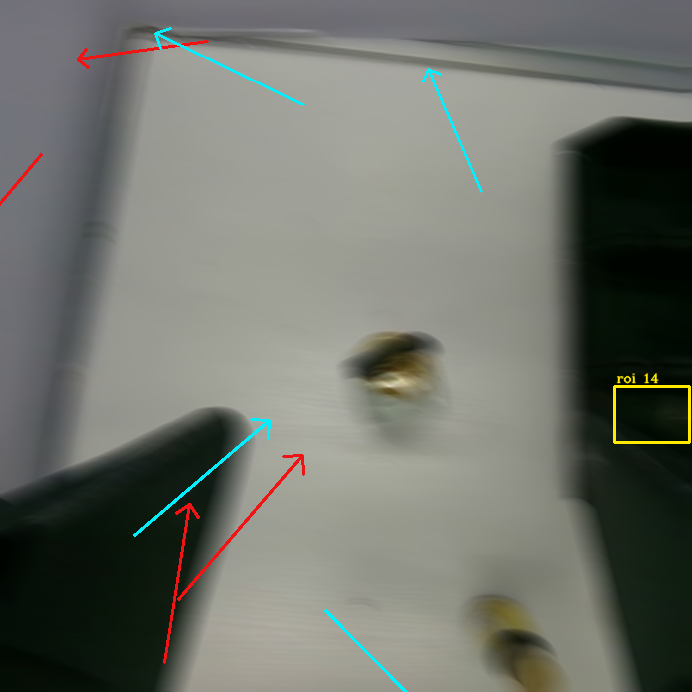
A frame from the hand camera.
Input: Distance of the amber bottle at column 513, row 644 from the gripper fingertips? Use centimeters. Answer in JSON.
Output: {"value_cm": 32.9}
